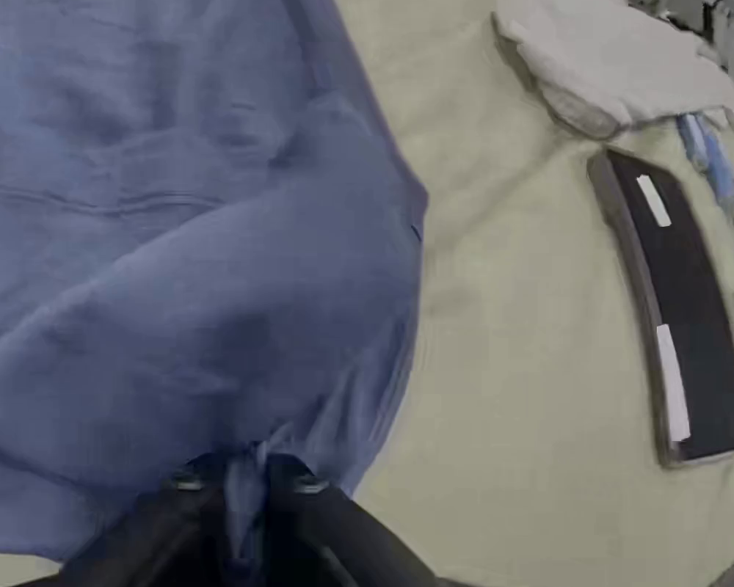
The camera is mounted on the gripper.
Work out how far the spot at pixel 94,456 is from the camera's viewpoint. Report lengths in inches. Round it.
3 in
When you look at this photo, can you tell me which of the two, the spot at pixel 97,208 or the spot at pixel 144,102, is positioned farther away from the camera that took it?
the spot at pixel 144,102
distance camera the spot at pixel 210,370
Report lengths in inches. Round it.
4 in
Please determine how far apart the spot at pixel 102,407 and the spot at pixel 495,447 are. Report lengths in inches. Round it.
5 in
In this photo, does the spot at pixel 102,407 lie less than 1 in from the point the shot was taken from? (Y/N)
N
Please report the distance between the lens and the spot at pixel 495,447. Report lengths in inches. Round it.
5 in
Tell me the distance from the viewpoint to the spot at pixel 589,186. Report lengths in inches. Round it.
8 in
Tell me how far it is between the spot at pixel 589,186 and the spot at pixel 97,208. Report lengths in inches. Round it.
9 in
